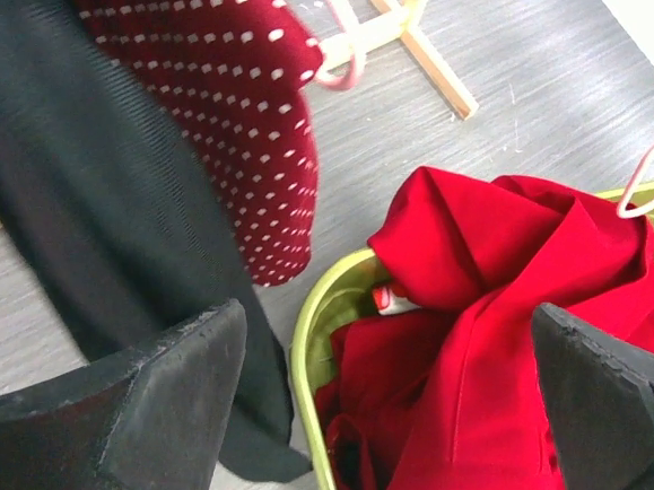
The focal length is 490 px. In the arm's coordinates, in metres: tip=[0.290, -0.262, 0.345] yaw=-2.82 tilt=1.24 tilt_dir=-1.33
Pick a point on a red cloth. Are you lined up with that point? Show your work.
Red cloth: at (493, 248)
Where the gripper would land, going straight down: (311, 373)
Gap right in the picture ≈ 0.098 m
Gap up in the picture ≈ 0.067 m
Picture right, in the arm's axes = (cos(yaw), sin(yaw)) = (cos(-2.82), sin(-2.82)) = (-0.949, -0.316)
Picture up, in the arm's axes = (-sin(yaw), cos(yaw)) = (0.316, -0.949)
Move = gap right * picture right + gap up * picture up = 0.098 * (-0.949, -0.316) + 0.067 * (0.316, -0.949) = (-0.072, -0.095) m
New position = tip + move = (0.290, -0.262) + (-0.072, -0.095) = (0.218, -0.357) m
Length of the move = sqrt((-0.072)^2 + (-0.095)^2) = 0.119 m
Lined up (within 0.02 m)? 0.119 >= 0.02, so no
